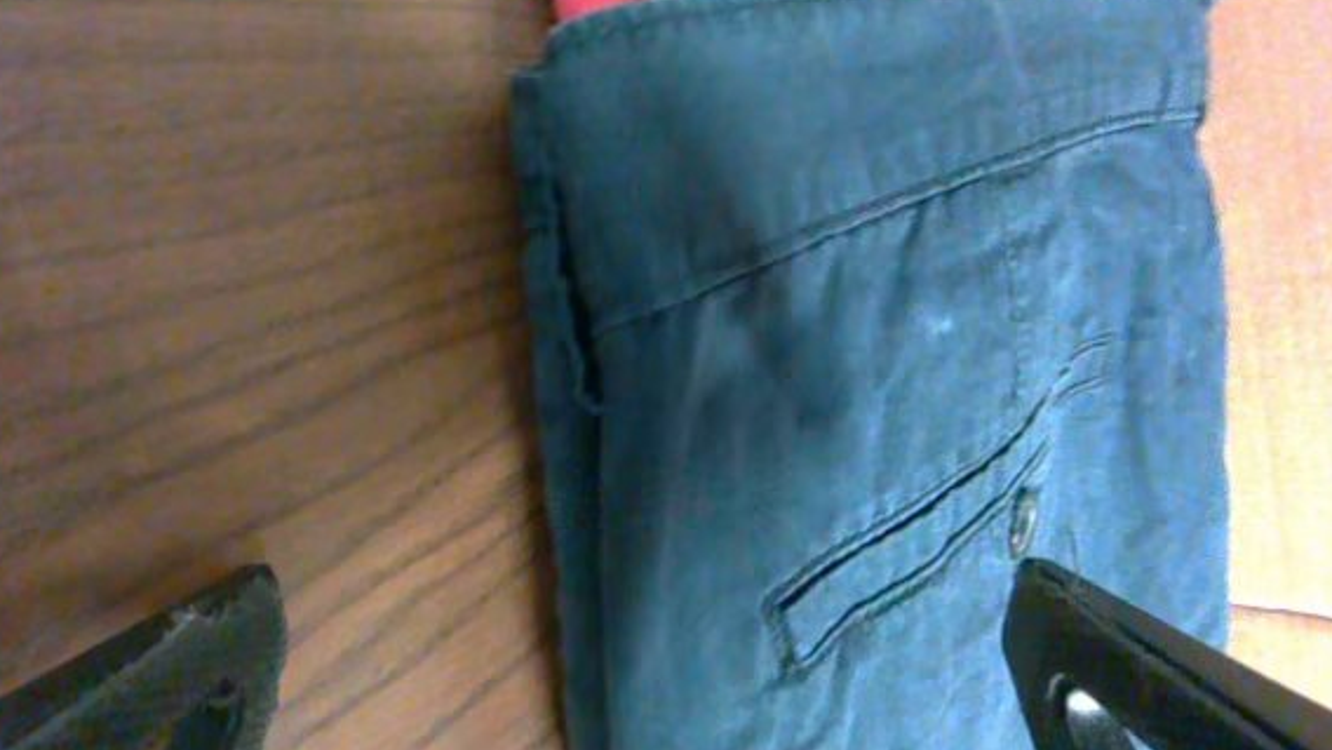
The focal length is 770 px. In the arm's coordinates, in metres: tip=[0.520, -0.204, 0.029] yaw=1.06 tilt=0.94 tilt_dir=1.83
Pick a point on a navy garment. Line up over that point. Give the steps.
Navy garment: at (879, 306)
Where the gripper would land: (469, 594)
Gap right in the image ≈ 0.048 m
Gap up in the image ≈ 0.047 m
Image right, in the arm's axes = (cos(yaw), sin(yaw)) = (cos(1.06), sin(1.06)) = (0.489, 0.872)
Image up, in the arm's axes = (-sin(yaw), cos(yaw)) = (-0.872, 0.489)
Move = gap right × image right + gap up × image up = 0.048 × (0.489, 0.872) + 0.047 × (-0.872, 0.489) = (-0.018, 0.065) m
Goal = tip + move = (0.520, -0.204) + (-0.018, 0.065) = (0.502, -0.139) m
Distance to move = √((-0.018)² + 0.065²) = 0.067 m
Already lined up (within 0.02 m)? 0.067 ≥ 0.02, so no
